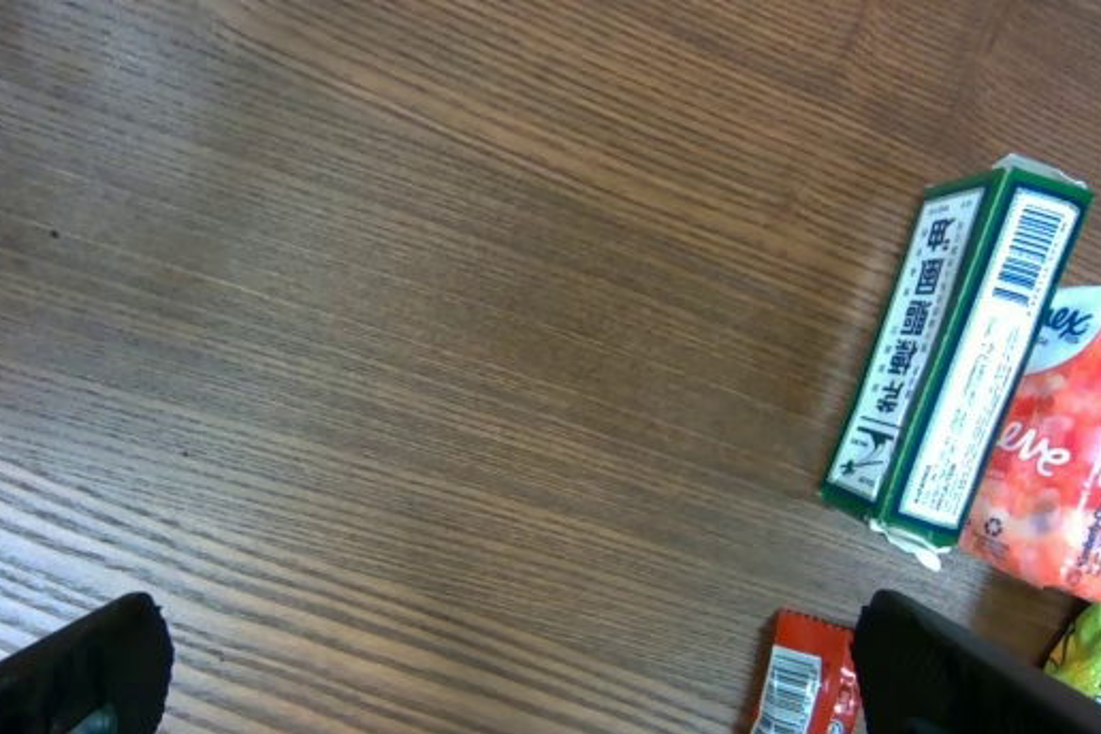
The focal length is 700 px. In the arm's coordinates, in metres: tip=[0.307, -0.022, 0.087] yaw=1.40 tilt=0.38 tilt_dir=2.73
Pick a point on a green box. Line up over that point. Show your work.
Green box: at (999, 220)
Where the gripper would land: (479, 475)
Error right in the picture ≈ 0.124 m
Error up in the picture ≈ 0.068 m
Picture right, in the arm's axes = (cos(yaw), sin(yaw)) = (cos(1.40), sin(1.40)) = (0.170, 0.985)
Picture up, in the arm's axes = (-sin(yaw), cos(yaw)) = (-0.985, 0.170)
Move = error right × picture right + error up × picture up = 0.124 × (0.170, 0.985) + 0.068 × (-0.985, 0.170) = (-0.046, 0.134) m
New position = tip + move = (0.307, -0.022) + (-0.046, 0.134) = (0.261, 0.112) m
Distance to move = √((-0.046)² + 0.134²) = 0.142 m
Lined up before moving (within 0.02 m)? 0.142 ≥ 0.02, so no
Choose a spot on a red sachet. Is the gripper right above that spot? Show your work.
Red sachet: at (809, 696)
Where the gripper would land: (479, 475)
Error right in the picture ≈ 0.098 m
Error up in the picture ≈ -0.066 m
Picture right, in the arm's axes = (cos(yaw), sin(yaw)) = (cos(1.40), sin(1.40)) = (0.170, 0.985)
Picture up, in the arm's axes = (-sin(yaw), cos(yaw)) = (-0.985, 0.170)
Move = error right × picture right + error up × picture up = 0.098 × (0.170, 0.985) + (-0.066) × (-0.985, 0.170) = (0.082, 0.085) m
New position = tip + move = (0.307, -0.022) + (0.082, 0.085) = (0.389, 0.063) m
Distance to move = √(0.082² + 0.085²) = 0.118 m
Lined up (within 0.02 m)? 0.118 ≥ 0.02, so no
